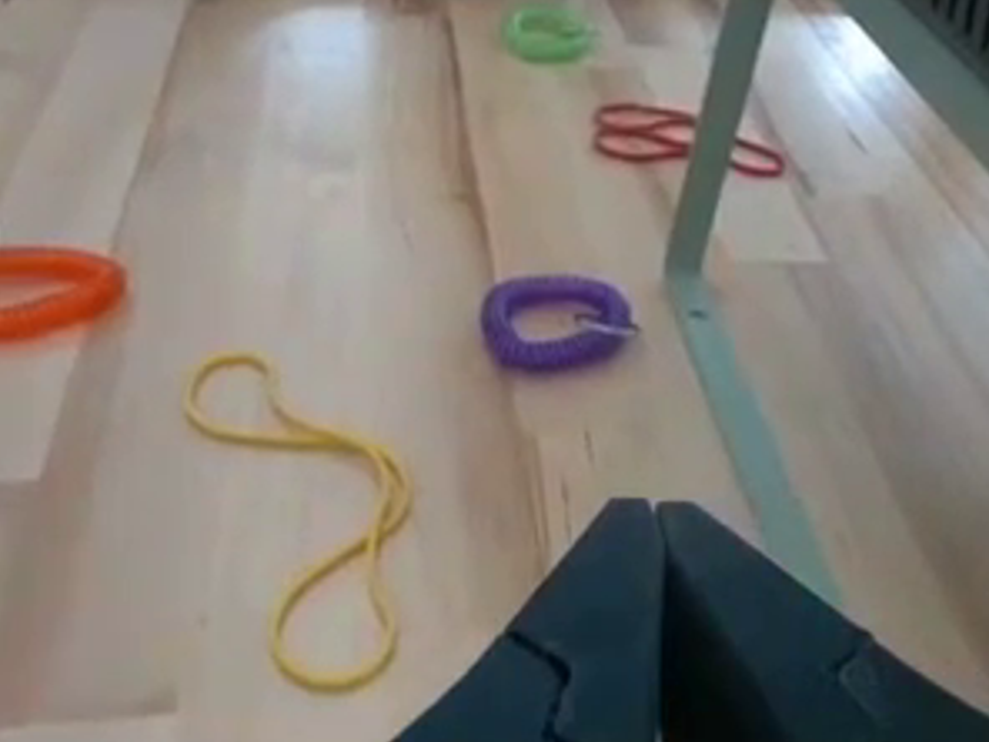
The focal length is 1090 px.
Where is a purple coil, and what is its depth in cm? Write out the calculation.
Location: (593, 345)
Opposite edges: (482, 330), (629, 317)
Size in pixels = sqrt((629 - 482)^2 + (330 - 317)^2) = 148 px
True size: about 5.1 cm
Depth = focal length * true size / size in pixels = 1090 * 5.1 / 148 = 37.6 cm
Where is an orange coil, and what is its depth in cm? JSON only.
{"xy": [88, 272], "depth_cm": 37.4}
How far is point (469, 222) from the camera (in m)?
0.430
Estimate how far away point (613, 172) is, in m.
0.471
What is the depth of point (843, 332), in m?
0.396
